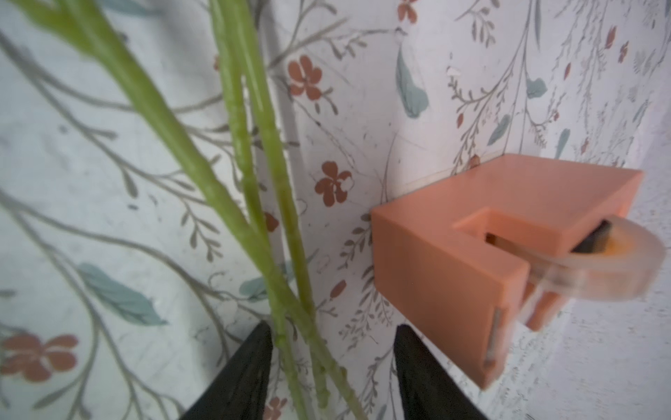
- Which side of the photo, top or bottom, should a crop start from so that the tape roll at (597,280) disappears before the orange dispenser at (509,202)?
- bottom
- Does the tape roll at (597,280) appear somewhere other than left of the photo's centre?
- yes
